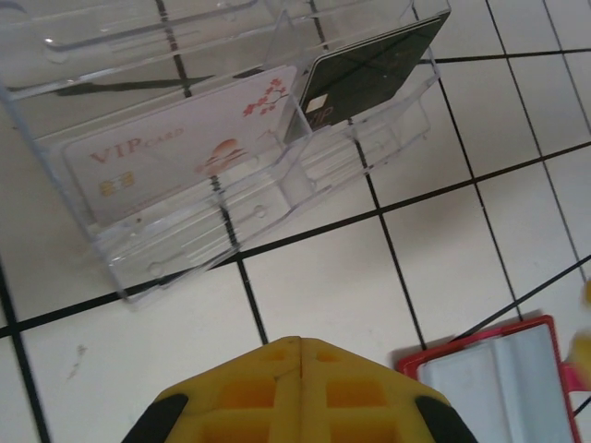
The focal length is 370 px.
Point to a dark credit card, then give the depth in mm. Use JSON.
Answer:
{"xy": [365, 78], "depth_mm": 181}

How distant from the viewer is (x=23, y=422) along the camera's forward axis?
0.144 m

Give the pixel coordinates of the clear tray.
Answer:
(231, 212)

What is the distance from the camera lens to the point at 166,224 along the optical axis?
0.179m

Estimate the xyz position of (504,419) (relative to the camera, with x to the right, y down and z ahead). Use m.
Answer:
(0.142, 0.132, 0.243)

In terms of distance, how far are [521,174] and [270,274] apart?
0.807 ft

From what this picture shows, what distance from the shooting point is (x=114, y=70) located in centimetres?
18.1

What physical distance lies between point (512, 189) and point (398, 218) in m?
0.128

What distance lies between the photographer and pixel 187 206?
0.606ft

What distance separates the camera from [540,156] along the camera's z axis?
32.8 cm

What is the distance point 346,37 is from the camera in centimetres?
25.2

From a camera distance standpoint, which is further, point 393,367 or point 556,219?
point 556,219

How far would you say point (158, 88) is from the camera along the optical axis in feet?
0.622

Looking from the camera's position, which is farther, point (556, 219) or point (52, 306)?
point (556, 219)

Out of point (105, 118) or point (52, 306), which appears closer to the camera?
point (52, 306)

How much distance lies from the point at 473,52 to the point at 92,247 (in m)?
0.328

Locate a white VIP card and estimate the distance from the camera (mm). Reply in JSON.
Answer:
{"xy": [175, 152], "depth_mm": 135}

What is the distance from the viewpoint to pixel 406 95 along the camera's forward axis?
26.7 cm

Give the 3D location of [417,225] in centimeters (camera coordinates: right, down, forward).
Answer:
(8.5, 0.1, 25.0)

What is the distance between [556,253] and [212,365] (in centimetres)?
30.1
